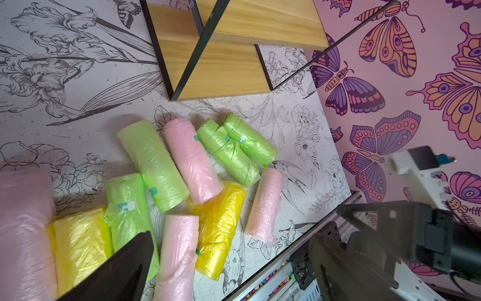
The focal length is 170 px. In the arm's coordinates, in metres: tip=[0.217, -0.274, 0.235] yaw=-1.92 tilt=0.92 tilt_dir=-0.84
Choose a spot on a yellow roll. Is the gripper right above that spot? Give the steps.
Yellow roll: at (219, 212)
Spot straight below the gripper: (164, 220)
Error right in the picture: about 0.085 m
Error up in the picture: about 0.010 m
Picture right, in the arm's axes = (cos(yaw), sin(yaw)) = (cos(-1.92), sin(-1.92)) = (-0.342, -0.940)
Picture up, in the arm's axes = (-sin(yaw), cos(yaw)) = (0.940, -0.342)
Move = error right * picture right + error up * picture up = 0.085 * (-0.342, -0.940) + 0.010 * (0.940, -0.342) = (-0.020, -0.083) m
Goal = tip + move = (0.217, -0.274) + (-0.020, -0.083) = (0.197, -0.357) m
Length of the move = sqrt((-0.020)^2 + (-0.083)^2) = 0.085 m
Lined up (within 0.02 m)? 0.085 >= 0.02, so no
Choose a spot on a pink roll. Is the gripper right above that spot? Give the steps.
Pink roll: at (191, 159)
Spot straight below the gripper: (164, 220)
Error right in the picture: about 0.029 m
Error up in the picture: about 0.089 m
Picture right, in the arm's axes = (cos(yaw), sin(yaw)) = (cos(-1.92), sin(-1.92)) = (-0.342, -0.940)
Picture up, in the arm's axes = (-sin(yaw), cos(yaw)) = (0.940, -0.342)
Move = error right * picture right + error up * picture up = 0.029 * (-0.342, -0.940) + 0.089 * (0.940, -0.342) = (0.074, -0.058) m
Goal = tip + move = (0.217, -0.274) + (0.074, -0.058) = (0.291, -0.332) m
Length of the move = sqrt(0.074^2 + (-0.058)^2) = 0.094 m
Lined up (within 0.02 m)? 0.094 >= 0.02, so no
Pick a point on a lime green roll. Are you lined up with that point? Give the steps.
Lime green roll: at (259, 149)
Spot straight below the gripper: (164, 220)
Error right in the picture: about 0.175 m
Error up in the picture: about 0.127 m
Picture right, in the arm's axes = (cos(yaw), sin(yaw)) = (cos(-1.92), sin(-1.92)) = (-0.342, -0.940)
Picture up, in the arm's axes = (-sin(yaw), cos(yaw)) = (0.940, -0.342)
Move = error right * picture right + error up * picture up = 0.175 * (-0.342, -0.940) + 0.127 * (0.940, -0.342) = (0.060, -0.208) m
Goal = tip + move = (0.217, -0.274) + (0.060, -0.208) = (0.277, -0.482) m
Length of the move = sqrt(0.060^2 + (-0.208)^2) = 0.216 m
Lined up (within 0.02 m)? 0.216 >= 0.02, so no
